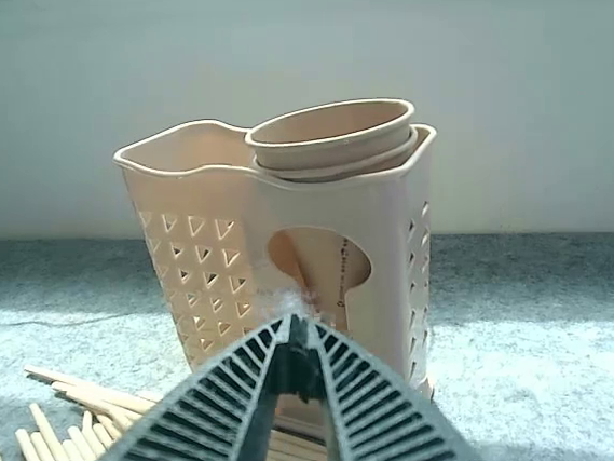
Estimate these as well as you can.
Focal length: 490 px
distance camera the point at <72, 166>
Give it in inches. 19.9
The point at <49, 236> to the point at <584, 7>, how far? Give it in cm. 55.6
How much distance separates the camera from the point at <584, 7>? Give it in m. 0.364
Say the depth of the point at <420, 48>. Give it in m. 0.398
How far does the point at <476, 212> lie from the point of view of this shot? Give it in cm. 45.5
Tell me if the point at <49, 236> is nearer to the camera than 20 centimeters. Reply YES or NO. NO
